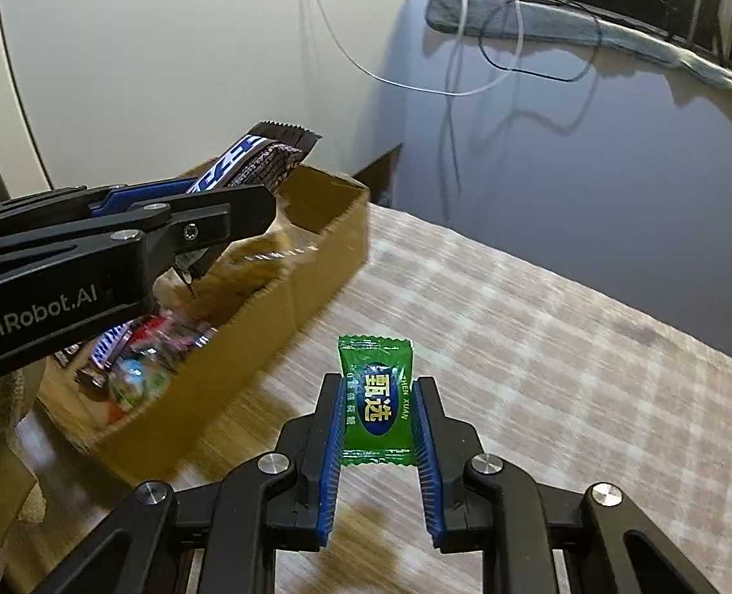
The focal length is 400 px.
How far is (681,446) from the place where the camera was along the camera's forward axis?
191mm

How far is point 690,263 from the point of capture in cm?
53.4

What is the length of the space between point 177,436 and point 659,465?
0.289 metres

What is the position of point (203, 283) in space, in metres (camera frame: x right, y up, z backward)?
(-0.095, 0.008, -0.220)

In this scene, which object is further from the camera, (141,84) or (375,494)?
(141,84)

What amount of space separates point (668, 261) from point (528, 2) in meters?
0.501

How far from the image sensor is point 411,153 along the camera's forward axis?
772mm

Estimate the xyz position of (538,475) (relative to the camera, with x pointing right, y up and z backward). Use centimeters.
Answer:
(9.7, -10.2, -19.5)

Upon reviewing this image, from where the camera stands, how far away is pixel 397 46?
0.600 m

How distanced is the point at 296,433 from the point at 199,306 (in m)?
0.162

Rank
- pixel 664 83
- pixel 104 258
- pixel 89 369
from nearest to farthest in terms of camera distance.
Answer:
pixel 104 258
pixel 89 369
pixel 664 83

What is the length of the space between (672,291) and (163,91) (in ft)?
2.752

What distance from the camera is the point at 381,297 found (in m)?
0.293

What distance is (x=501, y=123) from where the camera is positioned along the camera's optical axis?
62.0cm

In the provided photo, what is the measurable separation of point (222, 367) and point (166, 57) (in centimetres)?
30.8

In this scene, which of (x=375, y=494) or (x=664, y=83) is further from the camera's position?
(x=664, y=83)

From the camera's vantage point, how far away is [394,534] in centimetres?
17.7

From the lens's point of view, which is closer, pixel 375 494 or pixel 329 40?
pixel 375 494

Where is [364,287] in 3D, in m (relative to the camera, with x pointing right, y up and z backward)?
(-0.001, 0.007, -0.300)

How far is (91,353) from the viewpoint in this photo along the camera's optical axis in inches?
8.79

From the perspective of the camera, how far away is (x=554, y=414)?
22.1cm

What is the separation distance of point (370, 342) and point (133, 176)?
0.339 metres

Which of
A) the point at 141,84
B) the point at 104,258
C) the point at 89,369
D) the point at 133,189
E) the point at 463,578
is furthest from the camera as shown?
the point at 141,84
